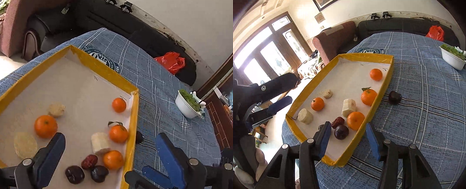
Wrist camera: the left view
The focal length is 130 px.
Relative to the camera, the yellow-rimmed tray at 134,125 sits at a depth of 27.5 centimetres.
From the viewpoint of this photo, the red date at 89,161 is 18.6 centimetres away.
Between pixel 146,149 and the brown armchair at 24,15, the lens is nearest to pixel 146,149.
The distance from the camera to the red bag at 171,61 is 118.2 centimetres.
